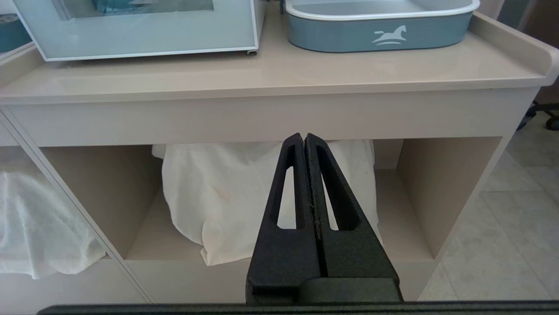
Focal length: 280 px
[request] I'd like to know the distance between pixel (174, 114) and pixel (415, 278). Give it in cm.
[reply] Roughly 74.4 cm
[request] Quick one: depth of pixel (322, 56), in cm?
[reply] Roughly 48.7 cm
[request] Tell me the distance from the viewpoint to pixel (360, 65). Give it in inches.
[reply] Roughly 17.7 in
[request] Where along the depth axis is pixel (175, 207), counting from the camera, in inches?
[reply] Roughly 27.9 in
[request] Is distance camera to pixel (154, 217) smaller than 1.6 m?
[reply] Yes
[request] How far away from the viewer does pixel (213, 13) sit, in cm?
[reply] Roughly 44.7 cm
